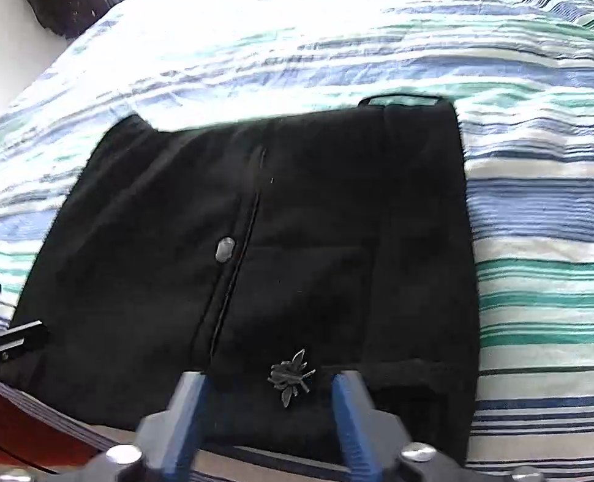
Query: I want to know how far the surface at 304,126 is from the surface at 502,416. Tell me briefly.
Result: approx 17.0 cm
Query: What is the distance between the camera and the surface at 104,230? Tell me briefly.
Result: Its depth is about 22.1 cm.
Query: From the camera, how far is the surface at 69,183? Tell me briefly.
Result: 37.5 cm from the camera.
